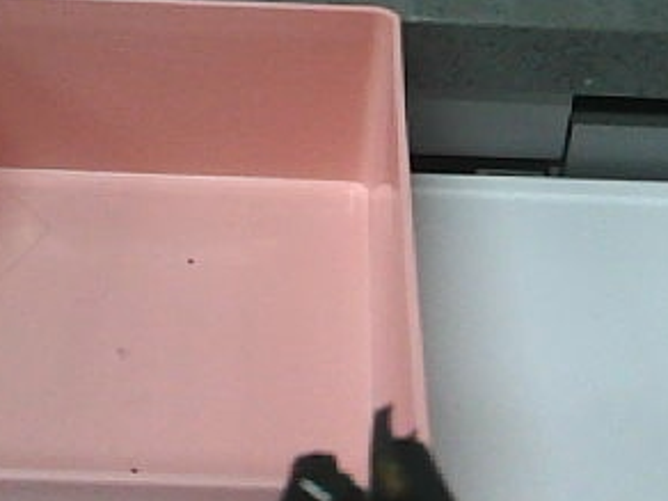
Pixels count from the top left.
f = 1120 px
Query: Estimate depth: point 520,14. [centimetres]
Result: 58.8 centimetres
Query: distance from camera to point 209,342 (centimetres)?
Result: 50.4 centimetres
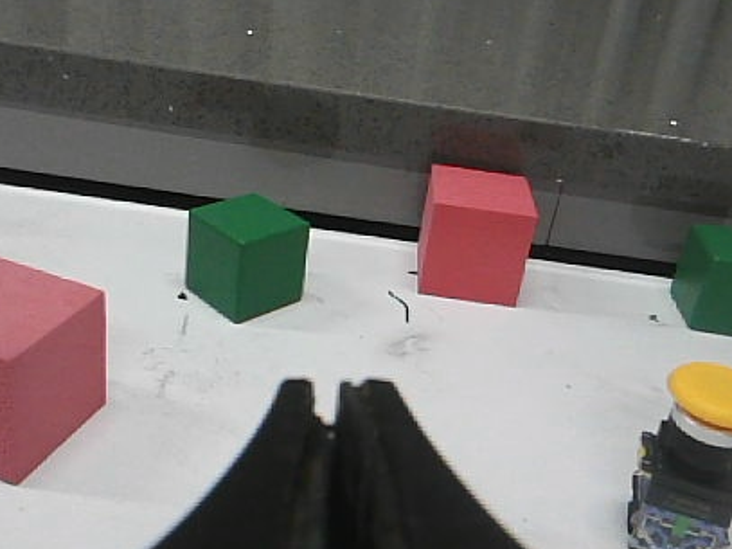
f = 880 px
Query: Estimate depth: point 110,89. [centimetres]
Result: 54.7 centimetres
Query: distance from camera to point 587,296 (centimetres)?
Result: 54.7 centimetres
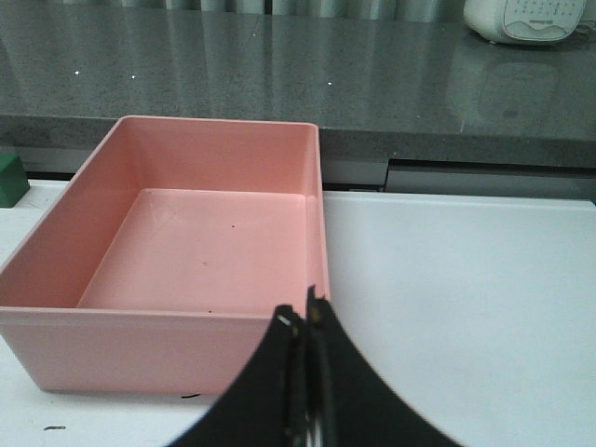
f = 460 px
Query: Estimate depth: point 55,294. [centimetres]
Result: 39.9 centimetres
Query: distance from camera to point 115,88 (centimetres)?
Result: 66.0 centimetres
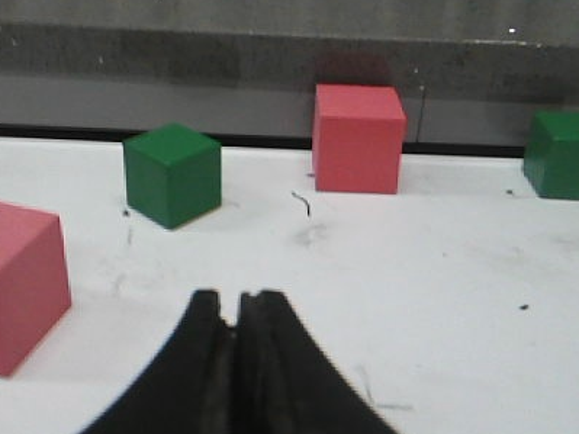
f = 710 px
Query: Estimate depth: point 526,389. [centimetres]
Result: 36.1 centimetres
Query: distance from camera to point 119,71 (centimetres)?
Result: 54.8 centimetres
